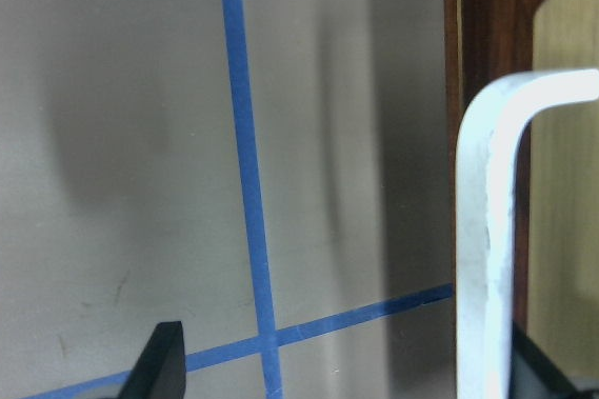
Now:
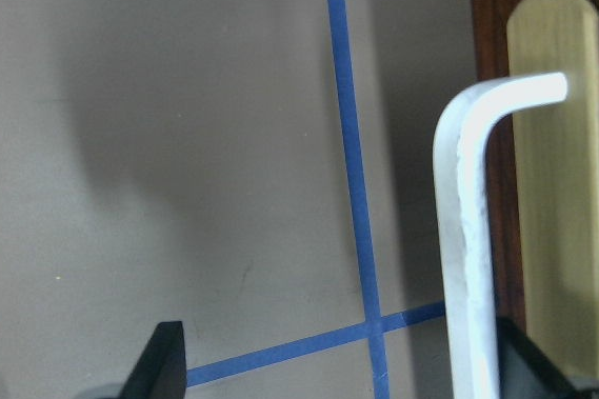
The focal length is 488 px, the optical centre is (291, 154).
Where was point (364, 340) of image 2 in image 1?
[256, 355]
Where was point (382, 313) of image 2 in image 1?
[277, 326]
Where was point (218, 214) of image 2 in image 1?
[88, 220]
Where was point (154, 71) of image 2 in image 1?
[9, 56]
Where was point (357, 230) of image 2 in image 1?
[251, 238]
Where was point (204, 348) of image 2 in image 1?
[71, 367]
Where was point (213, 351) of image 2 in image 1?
[82, 369]
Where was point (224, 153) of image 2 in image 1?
[96, 152]
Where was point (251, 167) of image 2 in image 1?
[128, 169]
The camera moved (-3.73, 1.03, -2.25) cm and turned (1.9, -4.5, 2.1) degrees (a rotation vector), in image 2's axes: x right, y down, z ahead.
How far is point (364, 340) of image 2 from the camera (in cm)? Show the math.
Match in image 1: (256, 355)
Lens distortion: small
Corrected for the turn = (256, 355) rotated by (-1.9, 4.5, -2.1) degrees = (302, 374)
Parallax in x = 302 - 364 = -62 px
Pixels from centre = 302 - 291 = 11 px
Depth = (focal length × move right - pixels from centre × move ahead) / parallax = (488 × (-3.73) - 11 × (-2.25)) / (-62) = (-1820.24 - (-24.75)) / (-62) = -1795.49 / (-62) = 29.0 cm
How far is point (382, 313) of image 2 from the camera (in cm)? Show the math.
Match in image 1: (277, 326)
Lens distortion: small
Corrected for the turn = (277, 326) rotated by (-1.9, 4.5, -2.1) degrees = (322, 344)
Parallax in x = 322 - 382 = -60 px
Pixels from centre = 322 - 291 = 31 px
Depth = (focal length × move right - pixels from centre × move ahead) / parallax = (488 × (-3.73) - 31 × (-2.25)) / (-60) = (-1820.24 - (-69.75)) / (-60) = -1750.49 / (-60) = 29.2 cm
